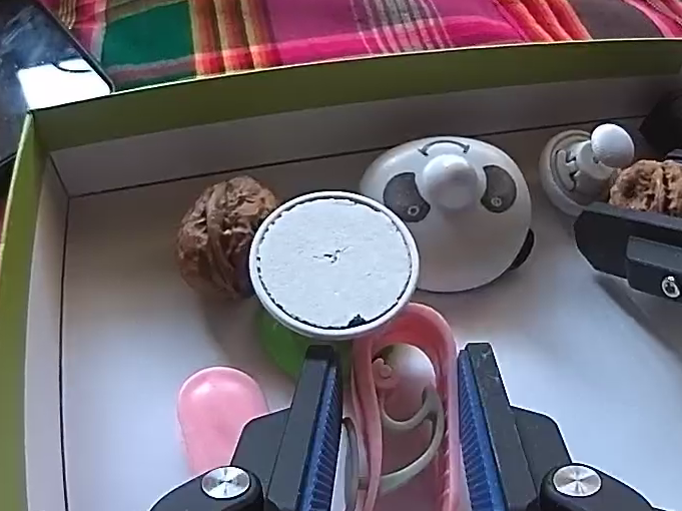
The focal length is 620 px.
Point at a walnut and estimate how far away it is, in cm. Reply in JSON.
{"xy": [659, 187], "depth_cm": 15.1}
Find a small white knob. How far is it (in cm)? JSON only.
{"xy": [584, 162], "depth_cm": 16.1}
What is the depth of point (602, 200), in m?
0.167
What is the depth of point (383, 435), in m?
0.118
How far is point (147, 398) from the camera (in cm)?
13.0
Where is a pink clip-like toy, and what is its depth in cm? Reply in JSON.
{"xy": [404, 408], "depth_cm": 12.3}
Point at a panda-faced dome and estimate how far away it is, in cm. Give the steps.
Position in the image: (449, 217)
Opposite edges: (416, 140), (500, 277)
Size in the image = √((500 − 416)² + (277 − 140)²) = 161 px
True size ≈ 4.1 cm
Distance = focal length × true size ÷ size in the image = 620 × 4.1 ÷ 161 = 15.8 cm
